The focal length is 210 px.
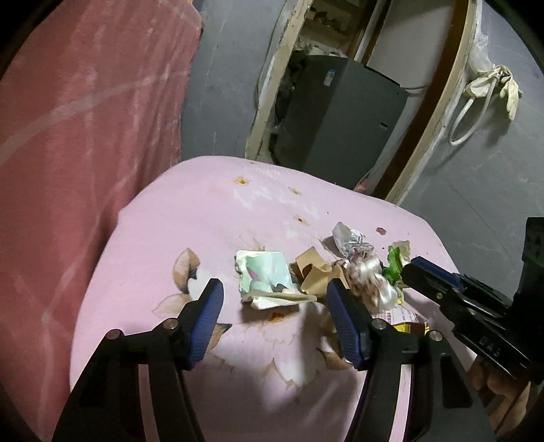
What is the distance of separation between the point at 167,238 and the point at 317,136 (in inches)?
39.29

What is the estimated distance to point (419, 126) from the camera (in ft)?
2.262

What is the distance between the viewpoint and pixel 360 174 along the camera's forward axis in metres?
1.197

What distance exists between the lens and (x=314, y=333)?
12.2 cm

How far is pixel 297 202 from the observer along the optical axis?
232 mm

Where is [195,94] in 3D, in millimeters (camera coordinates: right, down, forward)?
(-207, -359, 445)

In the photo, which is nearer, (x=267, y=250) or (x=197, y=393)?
(x=197, y=393)

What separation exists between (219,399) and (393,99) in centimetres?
132.2

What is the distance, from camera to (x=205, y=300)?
9.2 cm

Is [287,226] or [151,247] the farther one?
[287,226]

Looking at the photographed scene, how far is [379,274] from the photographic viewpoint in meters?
0.121

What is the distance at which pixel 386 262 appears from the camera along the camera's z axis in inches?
8.22

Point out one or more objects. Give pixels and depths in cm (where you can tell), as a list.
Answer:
- pink flowered tabletop (203, 221): 16.5 cm
- silver foil wrapper (374, 282): 11.6 cm
- crumpled green-and-white paper (265, 278): 13.1 cm
- yellow-and-red packet (404, 320)

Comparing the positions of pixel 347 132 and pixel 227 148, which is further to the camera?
pixel 347 132

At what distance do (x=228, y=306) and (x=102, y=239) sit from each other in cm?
15.4

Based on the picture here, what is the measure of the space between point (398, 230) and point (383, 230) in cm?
3.4

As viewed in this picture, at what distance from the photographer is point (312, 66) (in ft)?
3.118

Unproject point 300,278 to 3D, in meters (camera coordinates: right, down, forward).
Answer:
(0.020, 0.037, 0.151)
